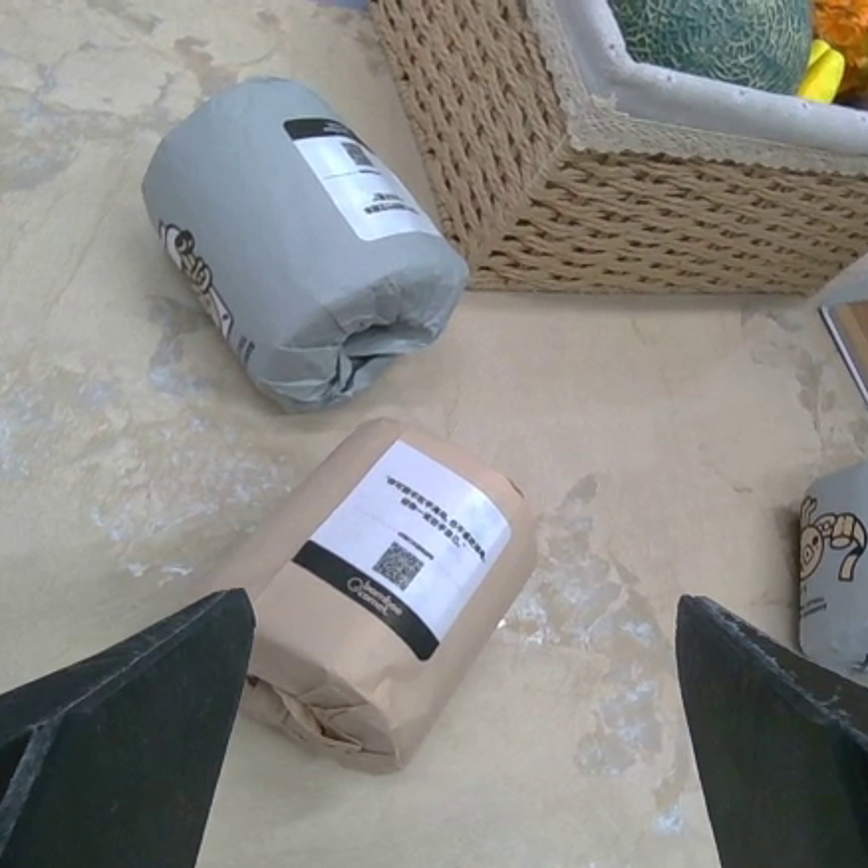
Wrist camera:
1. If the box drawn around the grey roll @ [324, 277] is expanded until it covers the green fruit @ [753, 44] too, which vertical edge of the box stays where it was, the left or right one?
Left
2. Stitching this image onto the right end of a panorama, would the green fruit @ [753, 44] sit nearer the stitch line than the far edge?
No
